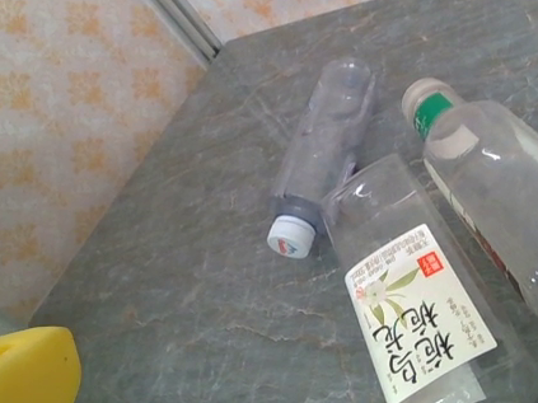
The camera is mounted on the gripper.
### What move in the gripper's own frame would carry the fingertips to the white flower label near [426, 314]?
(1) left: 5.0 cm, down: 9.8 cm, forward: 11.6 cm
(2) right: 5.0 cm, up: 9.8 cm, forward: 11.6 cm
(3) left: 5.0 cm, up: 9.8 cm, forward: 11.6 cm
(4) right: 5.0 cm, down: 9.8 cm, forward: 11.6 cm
(4)

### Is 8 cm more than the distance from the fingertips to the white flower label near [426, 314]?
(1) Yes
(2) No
(2)

